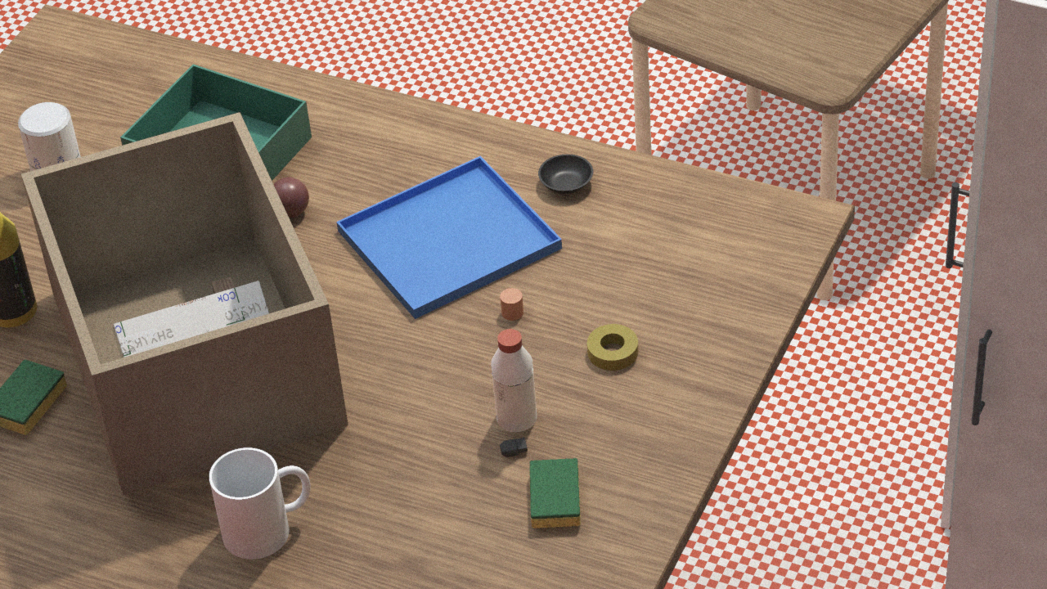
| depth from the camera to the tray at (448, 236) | 3.46 metres |
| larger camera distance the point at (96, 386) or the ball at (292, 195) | the ball at (292, 195) |
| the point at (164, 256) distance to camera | 3.45 metres |
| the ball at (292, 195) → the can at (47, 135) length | 0.36 metres |
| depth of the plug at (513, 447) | 3.16 metres |
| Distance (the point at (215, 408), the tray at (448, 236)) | 0.50 metres |
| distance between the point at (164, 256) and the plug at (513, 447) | 0.61 metres |
